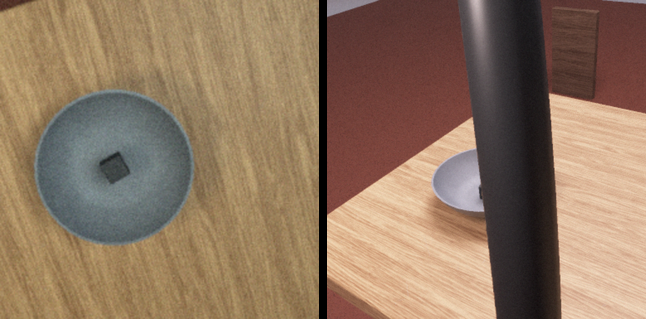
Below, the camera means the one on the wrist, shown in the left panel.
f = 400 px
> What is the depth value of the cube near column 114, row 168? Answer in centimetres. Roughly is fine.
42 cm
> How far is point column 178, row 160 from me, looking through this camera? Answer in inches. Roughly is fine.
17 in
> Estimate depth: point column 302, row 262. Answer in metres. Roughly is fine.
0.51 m
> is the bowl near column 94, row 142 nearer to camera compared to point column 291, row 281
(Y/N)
Y
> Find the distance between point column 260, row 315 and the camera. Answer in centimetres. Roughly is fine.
51 cm
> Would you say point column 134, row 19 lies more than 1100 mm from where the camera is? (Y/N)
N
